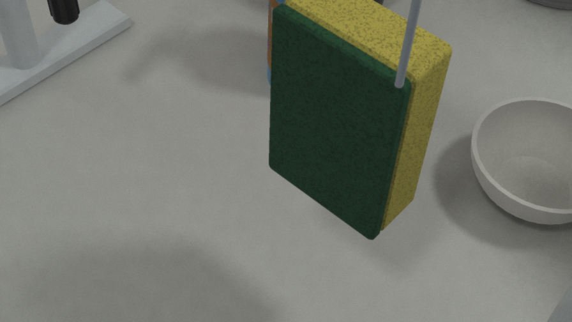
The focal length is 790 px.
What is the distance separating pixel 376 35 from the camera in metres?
0.30

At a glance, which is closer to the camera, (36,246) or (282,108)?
(282,108)

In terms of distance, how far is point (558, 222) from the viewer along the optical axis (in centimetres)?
45.9

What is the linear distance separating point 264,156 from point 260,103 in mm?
48

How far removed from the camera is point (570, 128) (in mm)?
506

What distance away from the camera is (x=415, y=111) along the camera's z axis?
30.4 centimetres

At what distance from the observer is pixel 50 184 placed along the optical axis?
49.2 cm

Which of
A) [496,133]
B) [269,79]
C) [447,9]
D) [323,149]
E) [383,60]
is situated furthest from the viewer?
[447,9]

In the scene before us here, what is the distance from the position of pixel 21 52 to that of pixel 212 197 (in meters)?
0.17

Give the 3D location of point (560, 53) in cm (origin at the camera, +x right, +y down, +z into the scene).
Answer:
(20.4, -7.9, 58.6)

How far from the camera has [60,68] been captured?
1.814ft

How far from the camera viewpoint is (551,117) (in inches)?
20.02

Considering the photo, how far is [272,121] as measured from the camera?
0.36m

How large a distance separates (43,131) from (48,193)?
51 millimetres

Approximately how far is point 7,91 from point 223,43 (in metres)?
0.15

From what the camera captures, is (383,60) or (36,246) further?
(36,246)

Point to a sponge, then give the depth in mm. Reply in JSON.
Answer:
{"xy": [352, 107], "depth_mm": 310}

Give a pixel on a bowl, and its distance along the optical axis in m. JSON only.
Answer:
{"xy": [526, 158], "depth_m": 0.516}

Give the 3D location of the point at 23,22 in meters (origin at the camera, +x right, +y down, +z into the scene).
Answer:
(-0.170, -0.089, 0.510)
